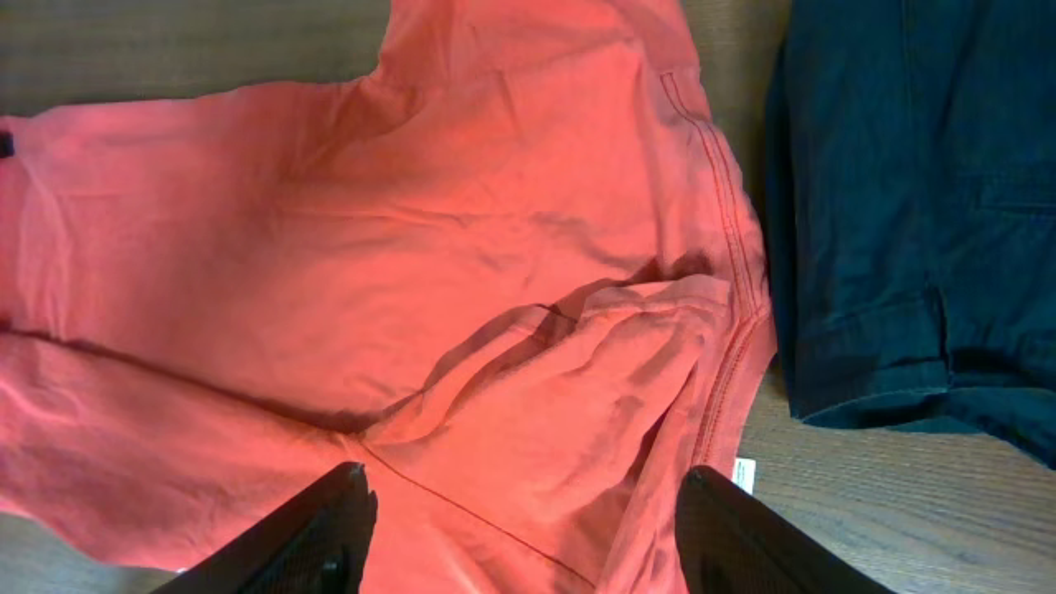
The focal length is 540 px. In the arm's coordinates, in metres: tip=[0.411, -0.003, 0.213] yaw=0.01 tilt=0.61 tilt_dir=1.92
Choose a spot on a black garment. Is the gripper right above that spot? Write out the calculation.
Black garment: pixel (911, 106)
Going straight down, the gripper lands at: (609, 412)
Error right in the image ≈ 0.138 m
Error up in the image ≈ 0.139 m
Image right, in the arm's axes = (cos(yaw), sin(yaw)) = (cos(0.01), sin(0.01)) = (1.000, 0.010)
Image up, in the arm's axes = (-sin(yaw), cos(yaw)) = (-0.010, 1.000)
Move = error right · image right + error up · image up = 0.138 · (1.000, 0.010) + 0.139 · (-0.010, 1.000) = (0.137, 0.140) m
New position = tip + move = (0.411, -0.003) + (0.137, 0.140) = (0.548, 0.137) m
Length of the move = √(0.137² + 0.140²) = 0.196 m
Lined up (within 0.02 m)? 0.196 ≥ 0.02, so no
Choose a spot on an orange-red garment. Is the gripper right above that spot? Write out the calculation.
Orange-red garment: pixel (405, 271)
Going straight down, the gripper lands at: (609, 412)
Error right in the image ≈ -0.130 m
Error up in the image ≈ 0.086 m
Image right, in the arm's axes = (cos(yaw), sin(yaw)) = (cos(0.01), sin(0.01)) = (1.000, 0.010)
Image up, in the arm's axes = (-sin(yaw), cos(yaw)) = (-0.010, 1.000)
Move = error right · image right + error up · image up = -0.130 · (1.000, 0.010) + 0.086 · (-0.010, 1.000) = (-0.131, 0.085) m
New position = tip + move = (0.411, -0.003) + (-0.131, 0.085) = (0.280, 0.082) m
Length of the move = √((-0.131)² + 0.085²) = 0.156 m
Lined up (within 0.02 m)? 0.156 ≥ 0.02, so no
